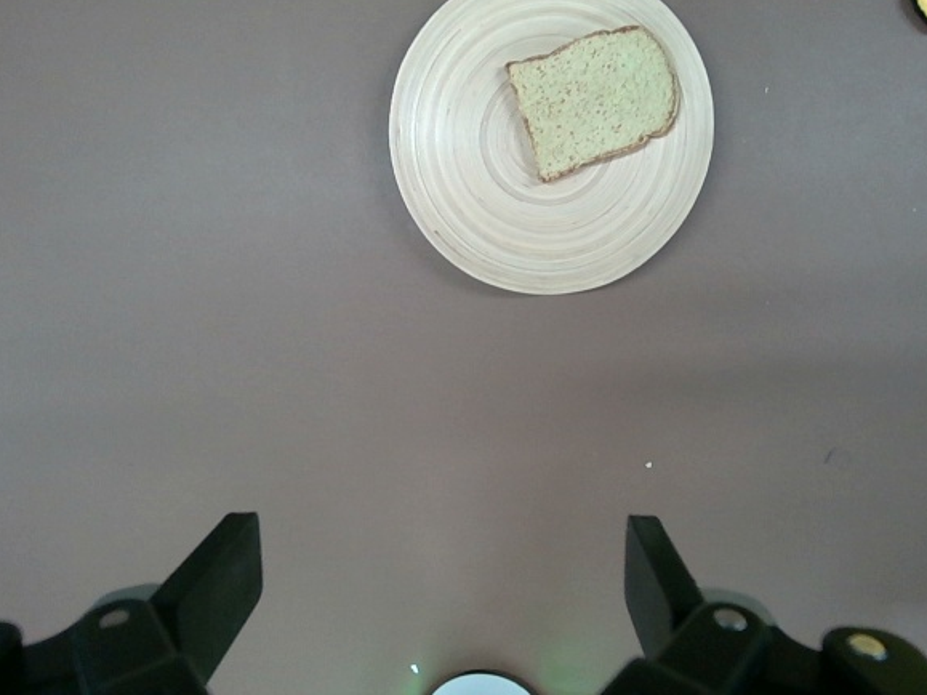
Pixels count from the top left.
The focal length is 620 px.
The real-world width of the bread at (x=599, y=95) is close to 5.6 inches.
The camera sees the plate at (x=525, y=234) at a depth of 24.3 inches.
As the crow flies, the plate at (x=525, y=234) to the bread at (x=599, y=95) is 5.8 inches.
